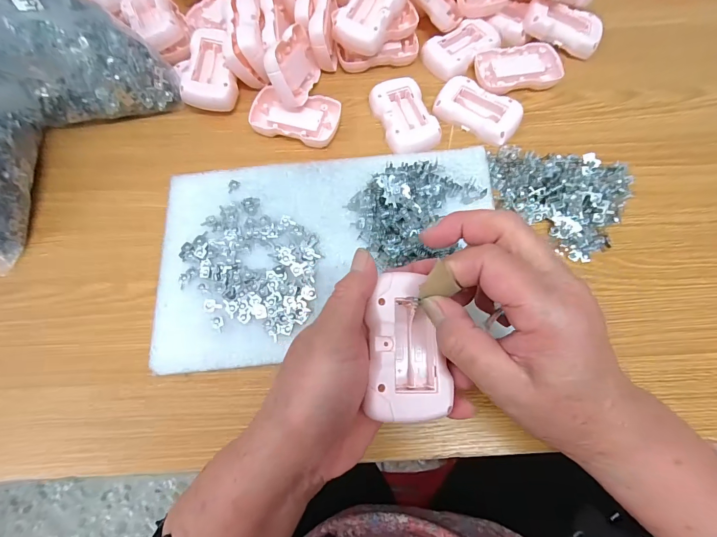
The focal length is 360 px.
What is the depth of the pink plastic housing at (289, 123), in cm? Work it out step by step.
Edges: (251, 105), (338, 126)
Actual span ~ 9.2 cm
Span in pixels = sqrt((338 - 251)**2 + (126 - 105)**2) = 89 px
Distance = focal length * actual span / span in pixels = 360 * 9.2 / 89 = 37.2 cm
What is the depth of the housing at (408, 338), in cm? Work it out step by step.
Edges: (408, 272), (408, 422)
Actual span ~ 8.8 cm
Span in pixels = 422 - 272 = 150 px
Distance = focal length * actual span / span in pixels = 360 * 8.8 / 150 = 21.1 cm
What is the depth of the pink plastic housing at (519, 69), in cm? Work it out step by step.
Edges: (475, 76), (561, 61)
Actual span ~ 9.5 cm
Span in pixels = sqrt((561 - 475)**2 + (76 - 61)**2) = 87 px
Distance = focal length * actual span / span in pixels = 360 * 9.5 / 87 = 39.3 cm
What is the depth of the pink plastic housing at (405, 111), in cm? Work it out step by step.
Edges: (387, 80), (422, 152)
Actual span ~ 8.2 cm
Span in pixels = sqrt((422 - 387)**2 + (152 - 80)**2) = 80 px
Distance = focal length * actual span / span in pixels = 360 * 8.2 / 80 = 36.9 cm
